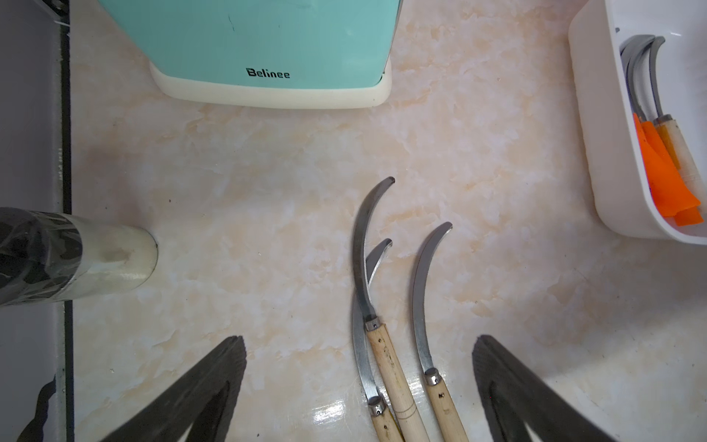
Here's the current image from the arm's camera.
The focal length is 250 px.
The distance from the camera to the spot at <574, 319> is 30.6 cm.
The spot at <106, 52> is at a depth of 30.3 cm.
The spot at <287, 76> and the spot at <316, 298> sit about 22.9 cm from each other.
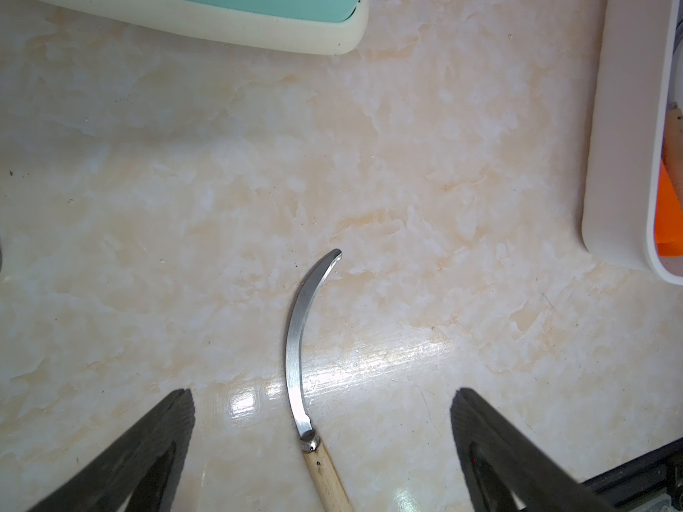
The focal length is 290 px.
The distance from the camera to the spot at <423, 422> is 31.1 cm.
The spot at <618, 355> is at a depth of 39.4 cm.
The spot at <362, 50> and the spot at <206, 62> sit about 13.7 cm from each other.
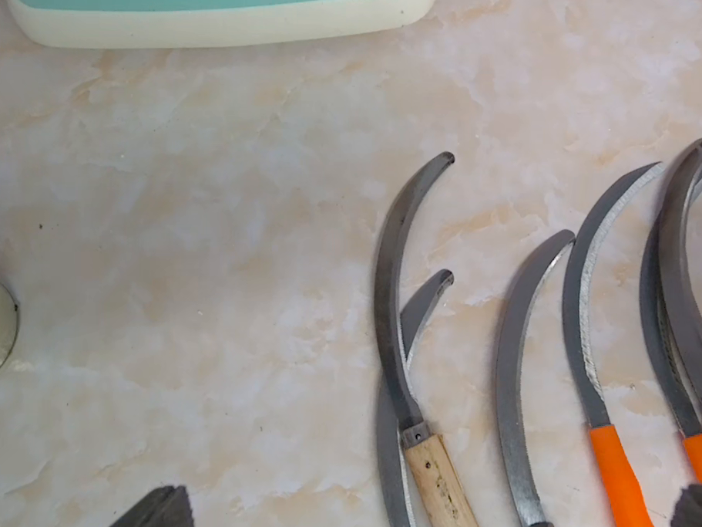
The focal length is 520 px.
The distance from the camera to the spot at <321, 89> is 35.3 cm.
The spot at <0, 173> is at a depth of 36.6 cm.
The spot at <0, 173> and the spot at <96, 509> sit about 20.6 cm from each other.
